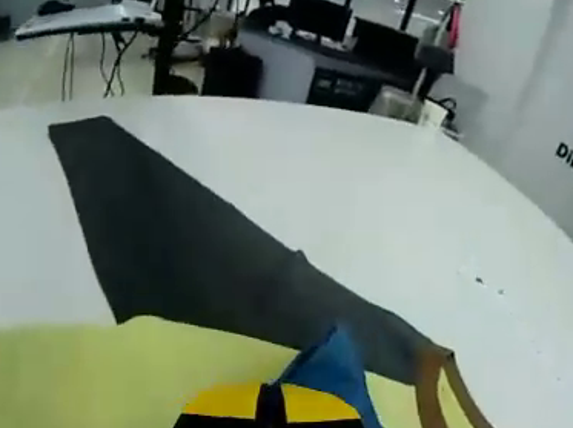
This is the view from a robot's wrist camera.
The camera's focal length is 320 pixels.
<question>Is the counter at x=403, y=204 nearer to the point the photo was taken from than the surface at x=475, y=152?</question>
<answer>Yes</answer>
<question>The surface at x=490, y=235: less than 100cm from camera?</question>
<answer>Yes</answer>
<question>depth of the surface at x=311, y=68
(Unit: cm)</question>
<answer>Around 194.4cm</answer>
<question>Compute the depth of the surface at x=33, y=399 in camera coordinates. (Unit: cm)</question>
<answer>Around 10.7cm</answer>
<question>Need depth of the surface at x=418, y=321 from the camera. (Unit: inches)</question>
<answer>Around 9.3in</answer>
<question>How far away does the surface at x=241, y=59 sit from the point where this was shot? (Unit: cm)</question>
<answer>Around 234.9cm</answer>
